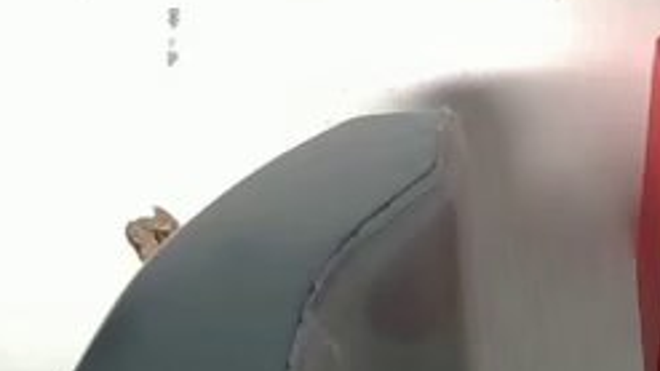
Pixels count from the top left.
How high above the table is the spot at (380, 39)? Its height is 0.0 cm.
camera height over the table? It's 13.8 cm up.
